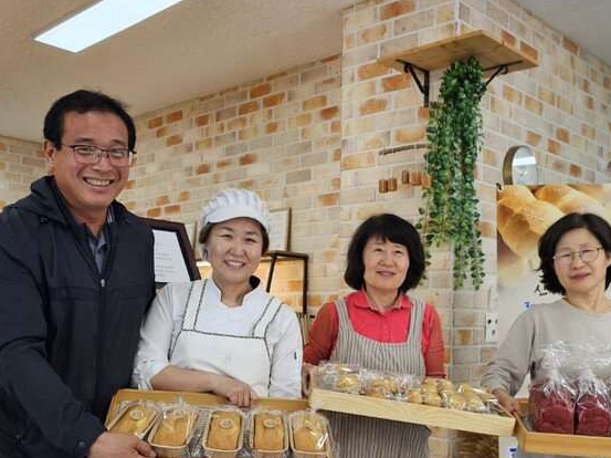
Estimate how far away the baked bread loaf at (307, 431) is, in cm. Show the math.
Opposite edges: (309, 411), (309, 452)
Actual size: about 9.6 cm
Apparent size = 452 - 411 = 41 px
Focal length: about 700 px
Distance from the camera = focal length * actual size / apparent size = 700 * 9.6 / 41 = 163.9 cm
